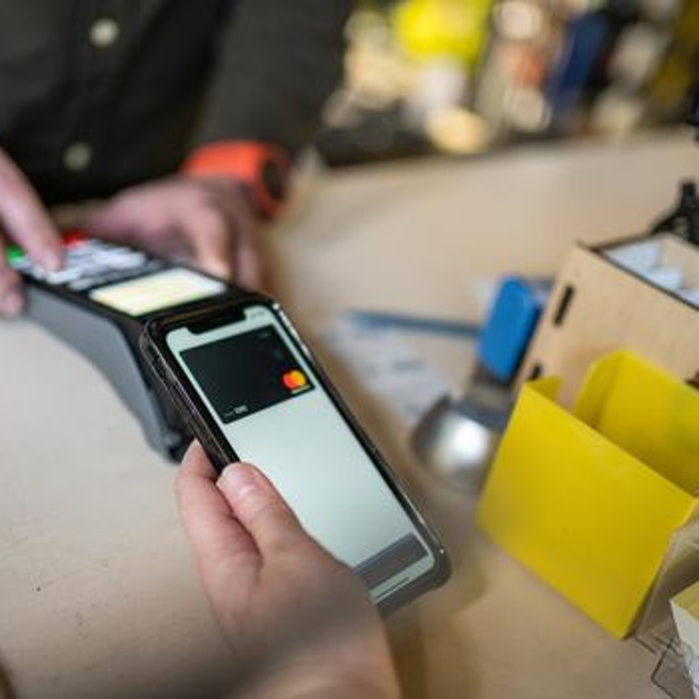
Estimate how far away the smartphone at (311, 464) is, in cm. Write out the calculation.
Edge pixels: (193, 311), (395, 608)
True span across the line of sight ≈ 19.3 cm
Span in pixels = sqrt((395 - 193)^2 + (608 - 311)^2) = 359 px
Focal length ≈ 830 px
Depth = focal length * true span / span in pixels = 830 * 19.3 / 359 = 44.6 cm
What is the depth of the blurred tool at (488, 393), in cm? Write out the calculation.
Edge pixels: (519, 275), (438, 479)
True span across the line of sight ≈ 14.9 cm
Span in pixels = sqrt((519 - 438)^2 + (479 - 275)^2) = 219 px
Depth = focal length * true span / span in pixels = 830 * 14.9 / 219 = 56.5 cm
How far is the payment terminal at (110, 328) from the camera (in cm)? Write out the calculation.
Edge pixels: (11, 248), (180, 457)
True span across the line of sight ≈ 18.2 cm
Span in pixels = sqrt((180 - 11)^2 + (457 - 248)^2) = 269 px
Depth = focal length * true span / span in pixels = 830 * 18.2 / 269 = 56.2 cm
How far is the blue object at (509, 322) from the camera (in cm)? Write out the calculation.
Edge pixels: (537, 278), (497, 381)
True span across the line of sight ≈ 7.9 cm
Span in pixels = sqrt((537 - 497)^2 + (381 - 278)^2) = 110 px
Depth = focal length * true span / span in pixels = 830 * 7.9 / 110 = 59.6 cm
